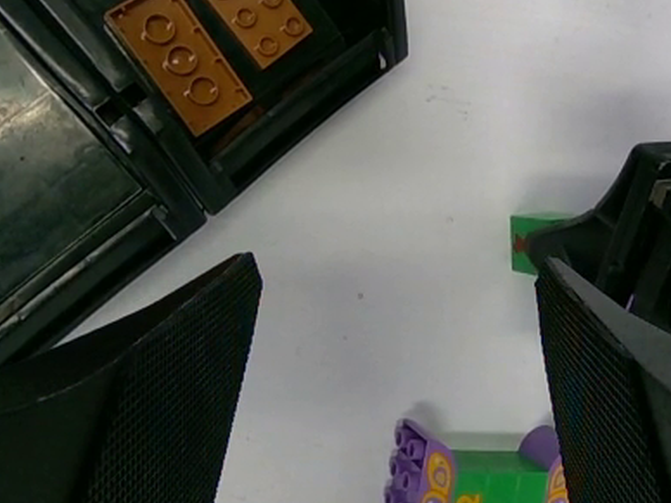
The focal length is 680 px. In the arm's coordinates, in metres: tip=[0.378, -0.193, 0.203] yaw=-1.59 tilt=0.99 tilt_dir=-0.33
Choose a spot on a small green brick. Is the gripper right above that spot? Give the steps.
Small green brick: pixel (521, 225)
Where the gripper would land: (240, 235)
Offset right in the image: about 0.155 m
Offset up in the image: about 0.006 m
Image right, in the arm's axes = (cos(yaw), sin(yaw)) = (cos(-1.59), sin(-1.59)) = (-0.019, -1.000)
Image up, in the arm's axes = (-sin(yaw), cos(yaw)) = (1.000, -0.019)
Move = offset right * image right + offset up * image up = 0.155 * (-0.019, -1.000) + 0.006 * (1.000, -0.019) = (0.003, -0.155) m
New position = tip + move = (0.378, -0.193) + (0.003, -0.155) = (0.381, -0.348) m
Distance to move = sqrt(0.003^2 + (-0.155)^2) = 0.155 m
Lined up (within 0.02 m)? 0.155 >= 0.02, so no
